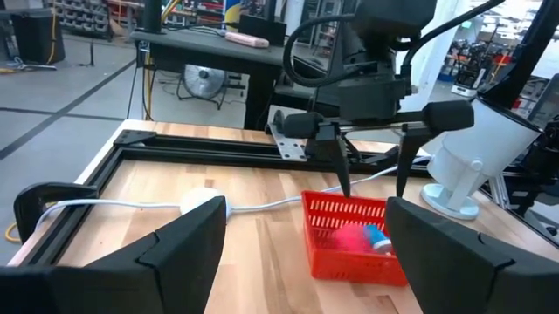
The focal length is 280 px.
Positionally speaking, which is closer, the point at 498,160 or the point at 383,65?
the point at 383,65

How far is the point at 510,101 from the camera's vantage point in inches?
22.17

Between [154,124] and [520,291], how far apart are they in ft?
2.224

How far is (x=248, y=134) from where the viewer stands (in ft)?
2.199

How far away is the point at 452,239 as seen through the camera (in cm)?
7.1

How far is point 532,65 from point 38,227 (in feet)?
2.708

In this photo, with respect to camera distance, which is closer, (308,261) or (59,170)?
(308,261)

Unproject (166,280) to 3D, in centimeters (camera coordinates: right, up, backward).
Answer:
(-2.5, -2.7, -6.2)

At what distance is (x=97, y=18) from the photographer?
14.944 ft

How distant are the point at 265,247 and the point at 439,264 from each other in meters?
0.306

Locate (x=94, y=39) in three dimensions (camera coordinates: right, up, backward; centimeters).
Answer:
(-321.7, 206.9, -480.4)

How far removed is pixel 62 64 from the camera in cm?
388.6

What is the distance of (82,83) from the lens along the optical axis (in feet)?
11.164

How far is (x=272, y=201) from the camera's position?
1.488 feet

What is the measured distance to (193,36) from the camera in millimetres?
927

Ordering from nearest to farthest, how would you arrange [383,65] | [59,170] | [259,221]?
[383,65]
[259,221]
[59,170]

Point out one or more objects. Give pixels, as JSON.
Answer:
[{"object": "white disc", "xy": [201, 200]}]

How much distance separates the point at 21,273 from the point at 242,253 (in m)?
0.329
